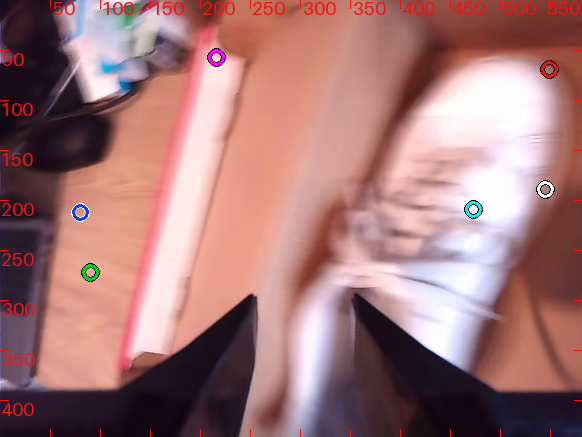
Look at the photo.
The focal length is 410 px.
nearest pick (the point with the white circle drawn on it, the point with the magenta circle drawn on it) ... The point with the white circle drawn on it
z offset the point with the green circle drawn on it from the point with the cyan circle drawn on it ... 28.5 centimeters
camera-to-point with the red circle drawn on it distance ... 25.7 centimeters
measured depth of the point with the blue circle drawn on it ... 54.8 centimeters
